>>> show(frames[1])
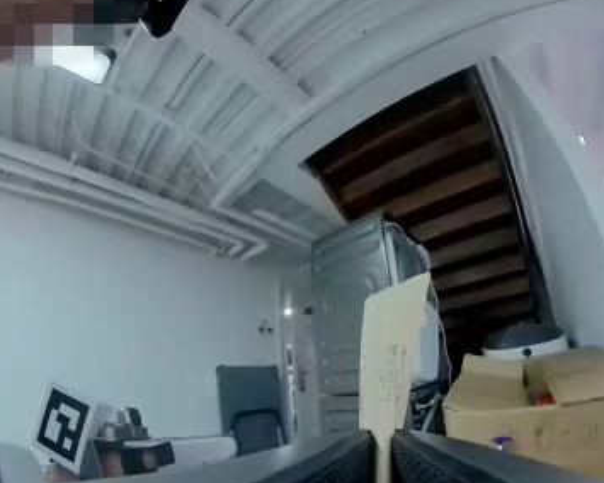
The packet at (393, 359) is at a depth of 0.10 metres.
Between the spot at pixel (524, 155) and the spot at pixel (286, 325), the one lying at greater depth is the spot at pixel (286, 325).
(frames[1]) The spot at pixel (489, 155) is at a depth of 1.43 metres.
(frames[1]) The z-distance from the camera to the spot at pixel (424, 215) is 1.85 metres.
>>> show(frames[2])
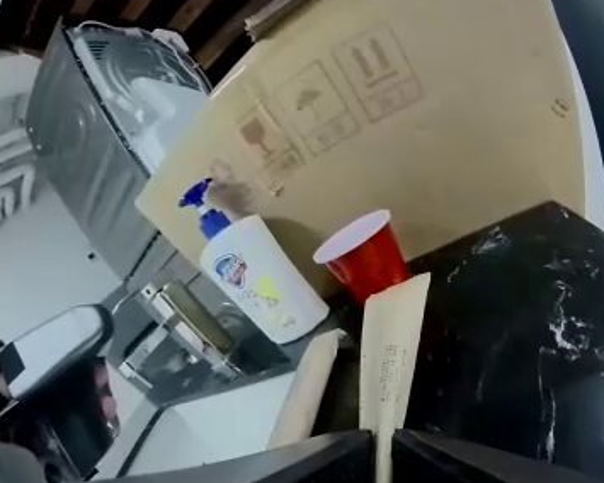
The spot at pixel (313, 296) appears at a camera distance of 0.30 metres.
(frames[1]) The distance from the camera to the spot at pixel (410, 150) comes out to 1.71 metres.
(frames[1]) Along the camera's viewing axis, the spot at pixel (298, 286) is 3.21 metres out.
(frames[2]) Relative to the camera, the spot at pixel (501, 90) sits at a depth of 0.16 metres.
